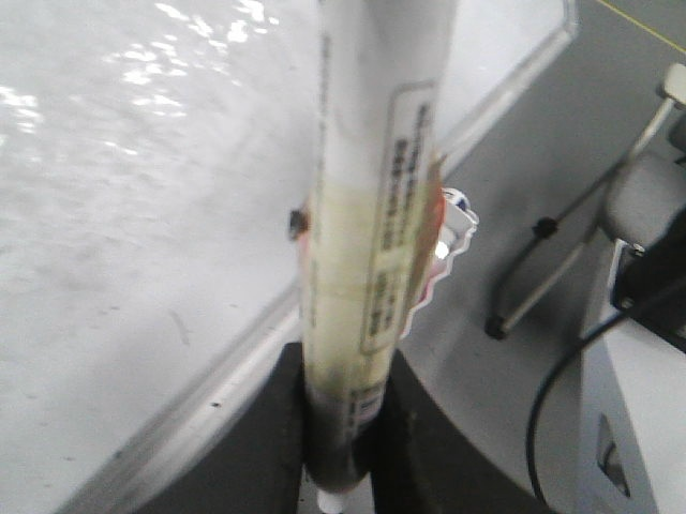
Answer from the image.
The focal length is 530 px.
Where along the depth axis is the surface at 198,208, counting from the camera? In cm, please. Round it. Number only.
17
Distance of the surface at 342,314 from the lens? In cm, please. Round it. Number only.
8
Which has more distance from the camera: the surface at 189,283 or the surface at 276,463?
surface at 189,283
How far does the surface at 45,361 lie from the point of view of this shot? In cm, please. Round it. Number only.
14
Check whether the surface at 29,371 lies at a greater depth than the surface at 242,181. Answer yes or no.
no
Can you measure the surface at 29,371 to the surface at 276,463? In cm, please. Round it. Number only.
9
